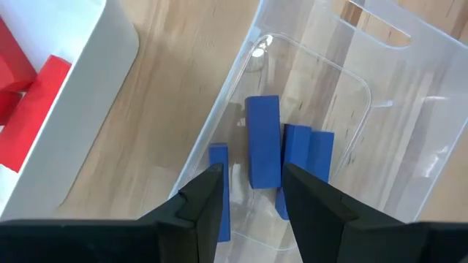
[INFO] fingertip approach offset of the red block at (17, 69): 7.6cm
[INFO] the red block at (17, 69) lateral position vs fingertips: left 16.7cm
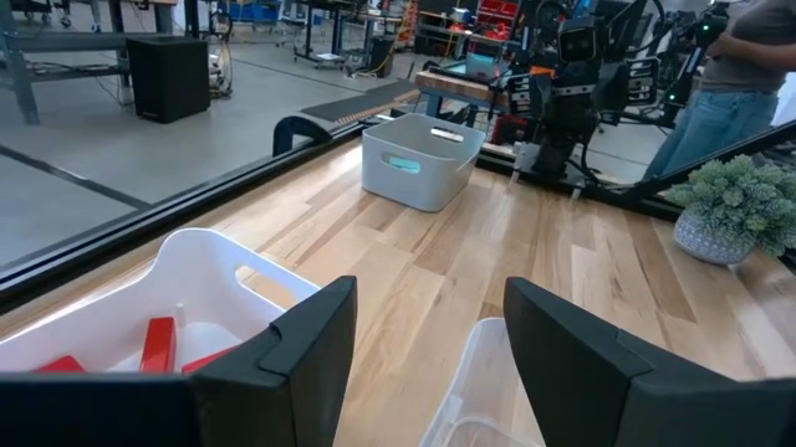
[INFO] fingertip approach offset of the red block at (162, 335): 12.5cm
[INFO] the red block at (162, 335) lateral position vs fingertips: left 16.7cm
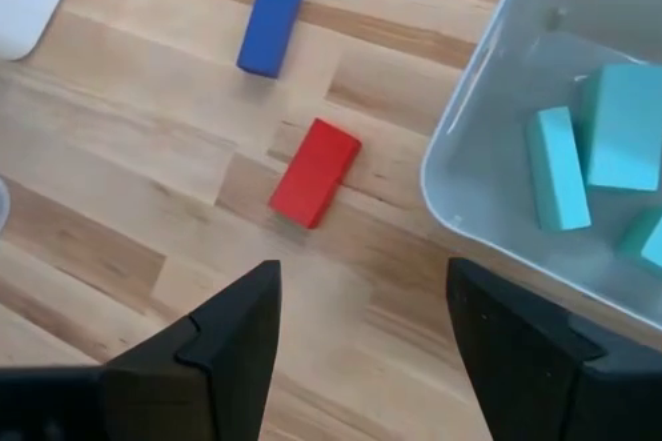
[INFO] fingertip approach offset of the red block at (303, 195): 14.8cm
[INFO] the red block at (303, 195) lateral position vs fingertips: left 2.6cm
